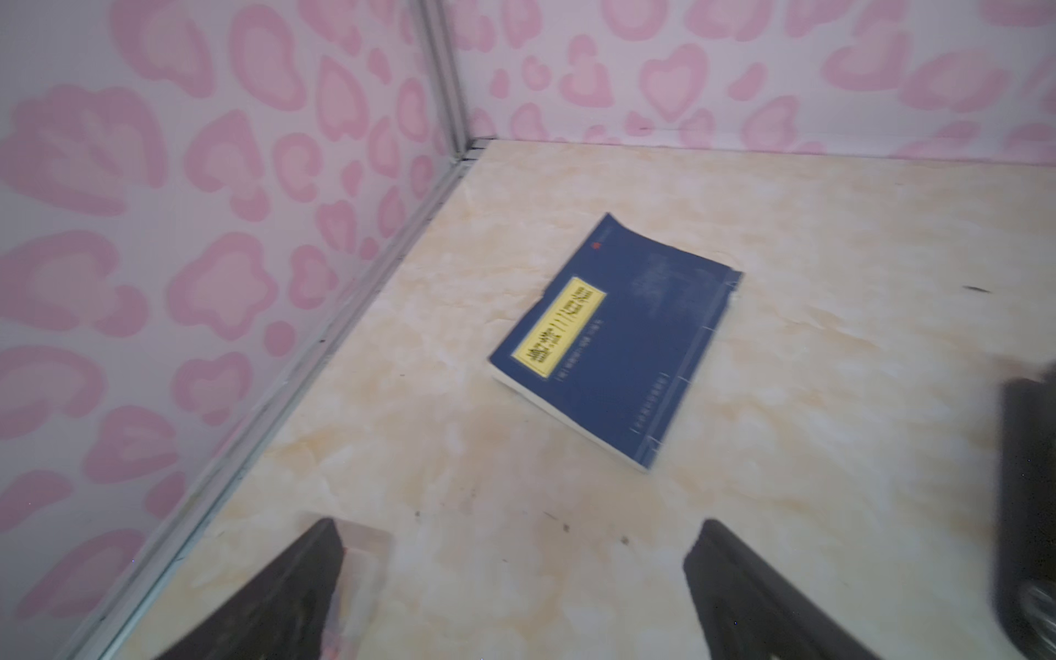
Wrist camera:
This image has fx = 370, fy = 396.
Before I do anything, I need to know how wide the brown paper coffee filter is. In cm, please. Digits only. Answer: no brown paper coffee filter in this image
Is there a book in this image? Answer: yes
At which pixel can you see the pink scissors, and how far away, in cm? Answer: pink scissors not visible
